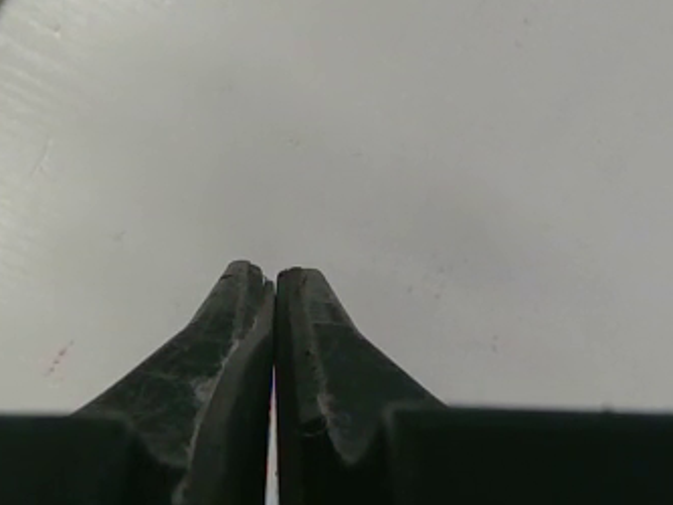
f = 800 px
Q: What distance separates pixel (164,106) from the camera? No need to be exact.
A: roughly 27cm
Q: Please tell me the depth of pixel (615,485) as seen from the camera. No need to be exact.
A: roughly 3cm
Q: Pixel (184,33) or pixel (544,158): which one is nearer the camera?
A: pixel (184,33)
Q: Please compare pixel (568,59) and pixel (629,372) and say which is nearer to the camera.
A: pixel (568,59)
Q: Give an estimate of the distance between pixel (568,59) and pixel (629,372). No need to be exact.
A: roughly 14cm
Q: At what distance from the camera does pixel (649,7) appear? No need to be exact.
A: roughly 30cm
